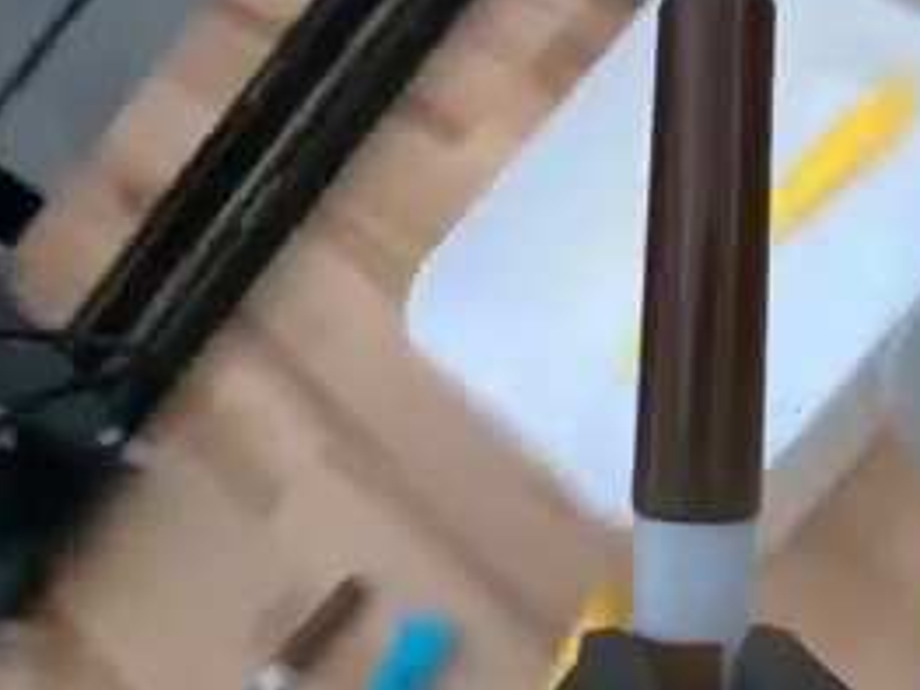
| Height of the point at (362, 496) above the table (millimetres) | 0 |
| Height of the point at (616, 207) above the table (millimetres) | 31 |
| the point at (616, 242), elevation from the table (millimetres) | 18 |
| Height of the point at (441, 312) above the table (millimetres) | 71 |
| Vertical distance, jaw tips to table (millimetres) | 257 |
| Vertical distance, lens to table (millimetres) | 360 |
